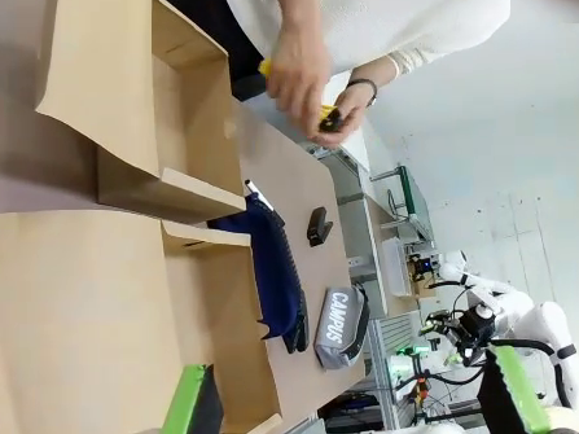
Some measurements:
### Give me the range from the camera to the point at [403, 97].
3.02 metres.

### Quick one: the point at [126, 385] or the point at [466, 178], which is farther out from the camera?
The point at [466, 178].

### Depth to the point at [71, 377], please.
0.30 metres.

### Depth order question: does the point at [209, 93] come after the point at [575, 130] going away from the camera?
No.

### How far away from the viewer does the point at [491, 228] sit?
3.12 metres.

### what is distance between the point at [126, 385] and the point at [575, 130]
3.56 metres.

